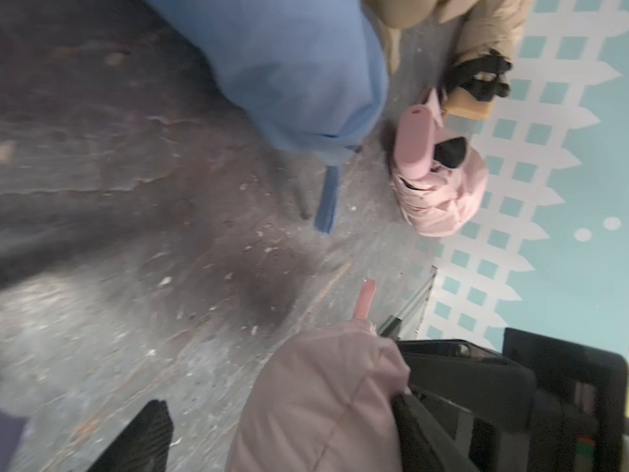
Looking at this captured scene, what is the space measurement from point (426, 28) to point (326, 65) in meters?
0.232

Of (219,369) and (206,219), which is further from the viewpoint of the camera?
(219,369)

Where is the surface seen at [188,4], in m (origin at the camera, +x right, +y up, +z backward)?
(-0.032, 0.054, -0.078)

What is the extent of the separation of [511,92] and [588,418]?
1.945 ft

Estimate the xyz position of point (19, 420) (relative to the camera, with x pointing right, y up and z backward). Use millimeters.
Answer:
(-77, -45, -76)

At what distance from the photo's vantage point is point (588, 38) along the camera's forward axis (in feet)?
1.761

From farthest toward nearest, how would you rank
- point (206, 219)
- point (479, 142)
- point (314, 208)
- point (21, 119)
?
1. point (479, 142)
2. point (314, 208)
3. point (206, 219)
4. point (21, 119)

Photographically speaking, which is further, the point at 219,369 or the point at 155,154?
the point at 219,369

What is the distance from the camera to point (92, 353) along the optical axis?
12.0 cm

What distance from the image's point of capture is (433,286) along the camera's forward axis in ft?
2.454

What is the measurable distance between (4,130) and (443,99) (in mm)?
396

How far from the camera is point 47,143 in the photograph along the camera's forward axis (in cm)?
8.8

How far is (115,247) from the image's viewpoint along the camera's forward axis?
0.116 meters

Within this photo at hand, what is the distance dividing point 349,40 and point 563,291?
26.68 inches

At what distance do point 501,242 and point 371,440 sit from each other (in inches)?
25.98

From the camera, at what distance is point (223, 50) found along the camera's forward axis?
0.092 m

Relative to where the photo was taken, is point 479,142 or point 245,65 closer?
point 245,65

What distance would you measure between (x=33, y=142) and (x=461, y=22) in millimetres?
405

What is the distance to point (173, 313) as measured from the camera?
15.0cm

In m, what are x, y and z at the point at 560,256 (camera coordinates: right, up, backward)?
(0.412, -0.033, -0.616)

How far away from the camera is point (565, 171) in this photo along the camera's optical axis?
0.586 meters

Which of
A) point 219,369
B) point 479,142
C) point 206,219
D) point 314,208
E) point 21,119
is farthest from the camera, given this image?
point 479,142

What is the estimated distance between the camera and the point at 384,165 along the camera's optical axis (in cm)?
31.3
